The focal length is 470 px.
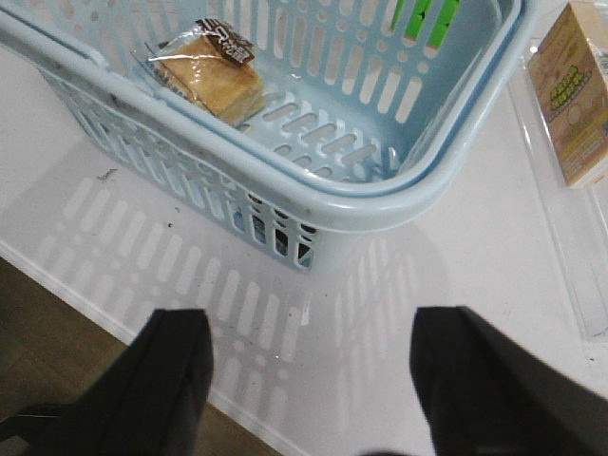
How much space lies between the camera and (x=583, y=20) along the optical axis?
42.5 cm

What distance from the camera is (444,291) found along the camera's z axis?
387 millimetres

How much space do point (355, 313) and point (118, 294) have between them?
186 millimetres

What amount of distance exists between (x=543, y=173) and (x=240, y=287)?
30.6 cm

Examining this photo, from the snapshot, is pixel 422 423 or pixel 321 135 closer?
pixel 422 423

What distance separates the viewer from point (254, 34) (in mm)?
448

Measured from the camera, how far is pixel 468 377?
88 millimetres

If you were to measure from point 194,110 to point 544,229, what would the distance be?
341 millimetres

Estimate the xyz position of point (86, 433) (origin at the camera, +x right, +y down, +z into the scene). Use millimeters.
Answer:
(-34, 34, 74)

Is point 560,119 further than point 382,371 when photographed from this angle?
Yes

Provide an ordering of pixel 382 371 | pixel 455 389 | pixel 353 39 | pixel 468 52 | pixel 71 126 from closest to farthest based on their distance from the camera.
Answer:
pixel 455 389 < pixel 468 52 < pixel 382 371 < pixel 353 39 < pixel 71 126

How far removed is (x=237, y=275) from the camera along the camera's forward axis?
378 millimetres

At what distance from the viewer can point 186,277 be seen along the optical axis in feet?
1.226

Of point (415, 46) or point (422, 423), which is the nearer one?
point (422, 423)

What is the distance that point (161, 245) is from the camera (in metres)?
0.385

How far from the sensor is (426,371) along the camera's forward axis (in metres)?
0.101

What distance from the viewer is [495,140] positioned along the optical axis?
0.465 meters

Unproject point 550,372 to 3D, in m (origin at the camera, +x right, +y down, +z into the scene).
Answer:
(0.043, 0.027, 0.082)

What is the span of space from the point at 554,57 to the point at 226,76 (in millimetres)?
315

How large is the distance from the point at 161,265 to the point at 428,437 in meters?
0.238

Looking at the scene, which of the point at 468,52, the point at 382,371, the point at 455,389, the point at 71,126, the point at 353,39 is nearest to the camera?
the point at 455,389

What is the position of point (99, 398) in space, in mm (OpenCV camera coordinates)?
(-35, 31, 82)

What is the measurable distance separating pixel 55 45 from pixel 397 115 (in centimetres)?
28.8
